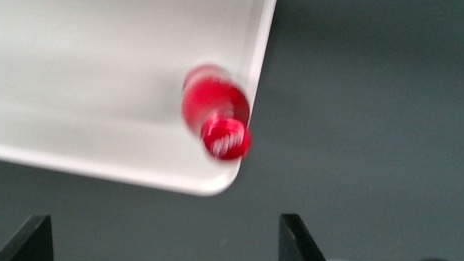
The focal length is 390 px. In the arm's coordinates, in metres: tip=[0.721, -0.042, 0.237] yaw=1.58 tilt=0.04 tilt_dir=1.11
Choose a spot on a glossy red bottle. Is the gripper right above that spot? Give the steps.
Glossy red bottle: at (215, 107)
Going straight down, the gripper lands at: (168, 107)
Gap right in the image ≈ 0.036 m
Gap up in the image ≈ 0.019 m
Image right, in the arm's axes = (cos(yaw), sin(yaw)) = (cos(1.58), sin(1.58)) = (-0.009, 1.000)
Image up, in the arm's axes = (-sin(yaw), cos(yaw)) = (-1.000, -0.009)
Move = gap right × image right + gap up × image up = 0.036 × (-0.009, 1.000) + 0.019 × (-1.000, -0.009) = (-0.019, 0.036) m
New position = tip + move = (0.721, -0.042) + (-0.019, 0.036) = (0.702, -0.006) m
Distance to move = √((-0.019)² + 0.036²) = 0.041 m
Lined up (within 0.02 m)? 0.041 ≥ 0.02, so no
